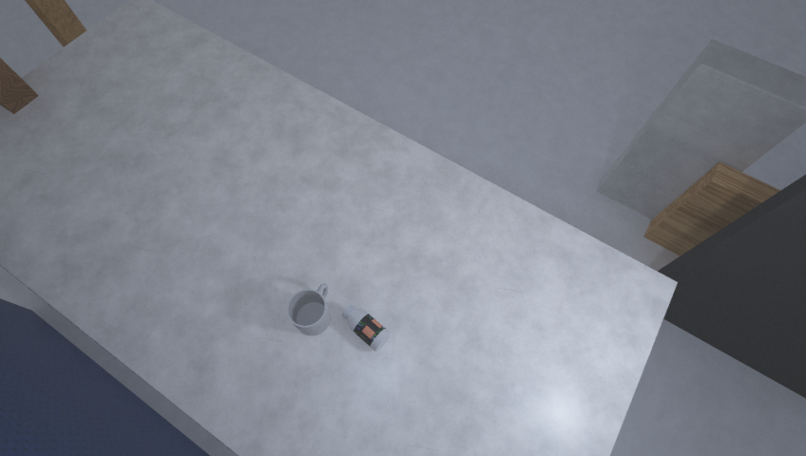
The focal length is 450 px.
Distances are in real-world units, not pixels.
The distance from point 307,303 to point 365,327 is 15.1 centimetres.
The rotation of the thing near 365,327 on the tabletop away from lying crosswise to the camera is 40°.
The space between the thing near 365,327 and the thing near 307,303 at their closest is 2.6 centimetres.
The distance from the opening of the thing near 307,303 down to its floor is 7.9 centimetres.
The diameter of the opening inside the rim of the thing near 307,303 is 7.2 centimetres.
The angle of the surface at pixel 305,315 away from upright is 90°.
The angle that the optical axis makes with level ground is 64°.
